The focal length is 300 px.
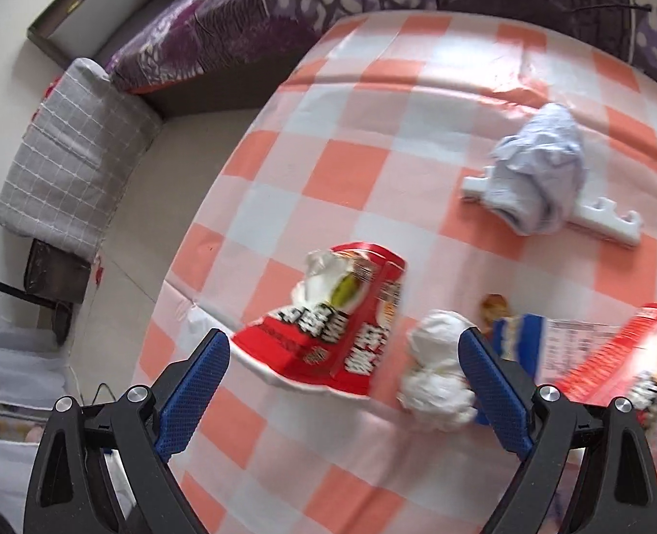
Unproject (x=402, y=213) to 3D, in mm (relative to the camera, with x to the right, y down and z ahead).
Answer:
(51, -37, 199)

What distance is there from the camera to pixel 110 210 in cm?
95.3

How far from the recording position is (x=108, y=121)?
2.619ft

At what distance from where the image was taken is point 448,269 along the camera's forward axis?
177 mm

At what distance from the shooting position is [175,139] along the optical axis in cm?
91.0

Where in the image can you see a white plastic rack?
(607,221)

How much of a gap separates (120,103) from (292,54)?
839mm

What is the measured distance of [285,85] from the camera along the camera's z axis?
29.5 cm

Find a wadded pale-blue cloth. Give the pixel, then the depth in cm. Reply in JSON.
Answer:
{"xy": [540, 173], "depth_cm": 11.8}

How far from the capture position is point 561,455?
0.138 feet

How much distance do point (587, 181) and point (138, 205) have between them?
44.88 inches

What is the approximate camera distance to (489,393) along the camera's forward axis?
0.263 ft

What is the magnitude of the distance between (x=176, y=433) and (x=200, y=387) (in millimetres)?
21

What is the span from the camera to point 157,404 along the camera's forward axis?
0.069m

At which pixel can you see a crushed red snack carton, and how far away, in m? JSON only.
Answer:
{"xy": [331, 323], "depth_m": 0.142}

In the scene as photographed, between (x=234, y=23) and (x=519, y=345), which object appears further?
(x=234, y=23)

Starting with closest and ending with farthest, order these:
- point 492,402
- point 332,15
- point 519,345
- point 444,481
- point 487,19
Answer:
point 492,402
point 519,345
point 444,481
point 487,19
point 332,15

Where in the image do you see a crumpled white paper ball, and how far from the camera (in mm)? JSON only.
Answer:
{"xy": [435, 367], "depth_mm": 136}

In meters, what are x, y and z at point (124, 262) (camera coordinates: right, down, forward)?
(-0.679, -0.005, 0.822)

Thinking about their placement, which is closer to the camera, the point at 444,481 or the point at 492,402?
the point at 492,402

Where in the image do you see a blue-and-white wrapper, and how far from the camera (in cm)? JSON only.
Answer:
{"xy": [523, 338], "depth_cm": 11.8}

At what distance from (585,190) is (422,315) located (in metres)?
0.145
